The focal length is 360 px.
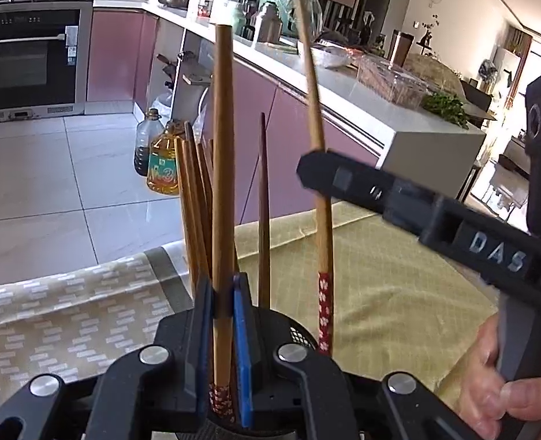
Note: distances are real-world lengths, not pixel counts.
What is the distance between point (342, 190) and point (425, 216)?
0.044m

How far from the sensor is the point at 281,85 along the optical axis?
982 mm

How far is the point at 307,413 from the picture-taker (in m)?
0.067

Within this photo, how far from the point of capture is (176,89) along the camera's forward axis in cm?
166.0

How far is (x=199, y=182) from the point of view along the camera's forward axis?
19.5 centimetres

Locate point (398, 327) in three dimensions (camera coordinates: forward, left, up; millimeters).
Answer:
(382, -150, -125)

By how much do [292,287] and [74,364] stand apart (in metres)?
0.239

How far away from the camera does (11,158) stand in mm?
1528

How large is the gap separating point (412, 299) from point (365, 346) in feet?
0.373

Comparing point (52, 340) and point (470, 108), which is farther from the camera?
point (470, 108)

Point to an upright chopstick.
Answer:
(222,166)

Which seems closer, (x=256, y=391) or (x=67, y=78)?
(x=256, y=391)

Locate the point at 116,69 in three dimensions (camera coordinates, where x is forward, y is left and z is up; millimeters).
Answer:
(2039, 996, 993)

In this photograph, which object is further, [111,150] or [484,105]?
[484,105]

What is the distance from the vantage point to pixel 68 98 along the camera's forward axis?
196.2 cm

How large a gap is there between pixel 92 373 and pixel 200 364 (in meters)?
0.225

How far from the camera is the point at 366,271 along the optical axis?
445 mm

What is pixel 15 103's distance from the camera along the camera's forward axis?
1751 mm
